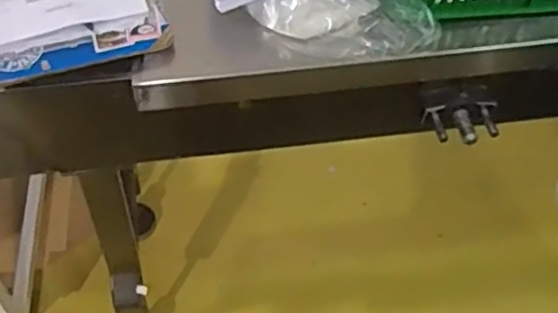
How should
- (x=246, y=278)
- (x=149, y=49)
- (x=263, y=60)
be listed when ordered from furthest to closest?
1. (x=246, y=278)
2. (x=263, y=60)
3. (x=149, y=49)

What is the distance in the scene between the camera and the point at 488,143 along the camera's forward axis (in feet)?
5.963

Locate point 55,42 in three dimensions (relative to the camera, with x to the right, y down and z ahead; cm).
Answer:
(-26.8, -13.6, 78.0)

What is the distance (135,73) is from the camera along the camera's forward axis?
793 millimetres

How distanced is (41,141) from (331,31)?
1.468 feet

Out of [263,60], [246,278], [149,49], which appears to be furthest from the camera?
[246,278]

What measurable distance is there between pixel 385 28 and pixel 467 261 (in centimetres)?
103.2

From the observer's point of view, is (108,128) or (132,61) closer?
(132,61)

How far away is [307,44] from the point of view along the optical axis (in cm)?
82.5

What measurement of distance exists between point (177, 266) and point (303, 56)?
916 mm

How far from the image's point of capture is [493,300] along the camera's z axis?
1634 mm

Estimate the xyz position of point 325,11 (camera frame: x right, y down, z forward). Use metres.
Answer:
(0.056, -0.177, 0.813)

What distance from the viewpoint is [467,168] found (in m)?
1.823

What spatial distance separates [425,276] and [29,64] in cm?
118.7

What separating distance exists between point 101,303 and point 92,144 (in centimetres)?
66.1

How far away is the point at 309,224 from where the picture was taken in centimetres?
172.3

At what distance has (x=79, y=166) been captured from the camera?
99.0 cm

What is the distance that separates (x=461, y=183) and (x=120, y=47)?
1231mm

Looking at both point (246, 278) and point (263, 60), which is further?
point (246, 278)

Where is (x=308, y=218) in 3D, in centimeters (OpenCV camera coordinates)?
(7.3, 15.5, 172.9)

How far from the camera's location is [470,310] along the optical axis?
1.620 metres

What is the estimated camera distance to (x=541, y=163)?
1.838 metres

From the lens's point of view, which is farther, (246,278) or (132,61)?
(246,278)
